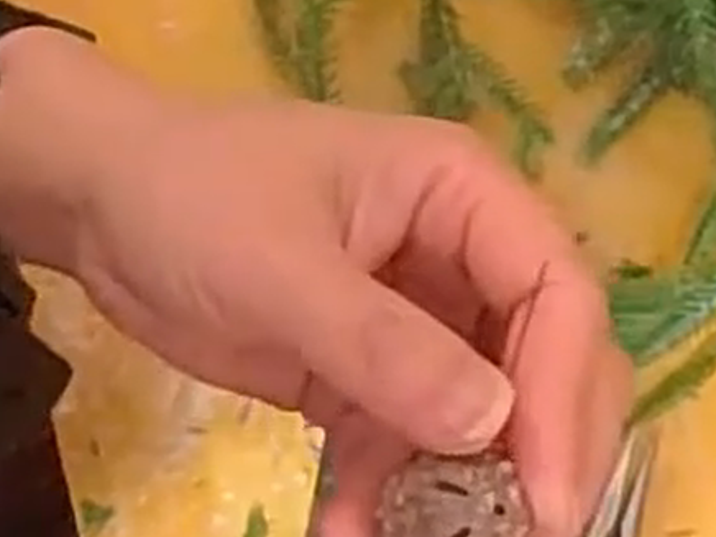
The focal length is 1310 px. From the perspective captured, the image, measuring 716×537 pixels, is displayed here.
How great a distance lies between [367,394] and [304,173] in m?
0.045

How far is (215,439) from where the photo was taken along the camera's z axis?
1.332ft

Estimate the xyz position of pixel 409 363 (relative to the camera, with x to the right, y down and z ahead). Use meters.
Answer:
(0.008, 0.015, 0.209)

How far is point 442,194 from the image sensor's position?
0.232m

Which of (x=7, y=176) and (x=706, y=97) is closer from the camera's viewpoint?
(x=7, y=176)

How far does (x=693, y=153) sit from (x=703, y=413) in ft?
0.277

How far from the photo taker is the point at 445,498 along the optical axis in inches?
7.97

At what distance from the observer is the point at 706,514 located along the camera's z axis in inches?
16.23

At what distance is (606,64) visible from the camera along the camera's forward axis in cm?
43.0

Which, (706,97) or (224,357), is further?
(706,97)

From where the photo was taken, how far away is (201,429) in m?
0.407

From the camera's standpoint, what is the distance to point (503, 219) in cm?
22.9

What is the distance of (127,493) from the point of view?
402 mm

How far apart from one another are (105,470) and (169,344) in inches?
5.87

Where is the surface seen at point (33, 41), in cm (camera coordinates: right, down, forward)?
(-6.8, -4.7, 27.1)

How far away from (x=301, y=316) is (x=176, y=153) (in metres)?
0.046

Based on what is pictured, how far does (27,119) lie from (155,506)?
0.576 ft

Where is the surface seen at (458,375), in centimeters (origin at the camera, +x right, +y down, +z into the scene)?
(1.6, 1.7, 20.6)

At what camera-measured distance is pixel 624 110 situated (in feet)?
1.412

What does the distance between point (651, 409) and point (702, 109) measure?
0.331 feet
